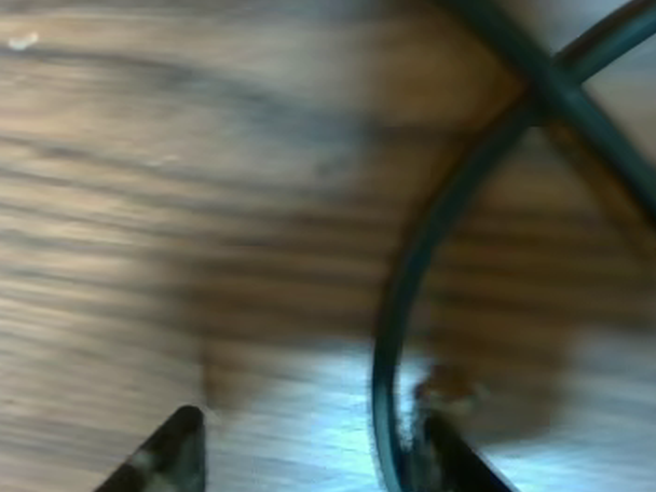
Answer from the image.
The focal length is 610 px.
camera depth of the point at (129, 239) (cm) = 10
the point at (358, 222) range from camera (cm) = 9
distance camera to the point at (356, 95) (cm) = 8
true distance the point at (308, 226) to the point at (356, 95) (cm) = 2
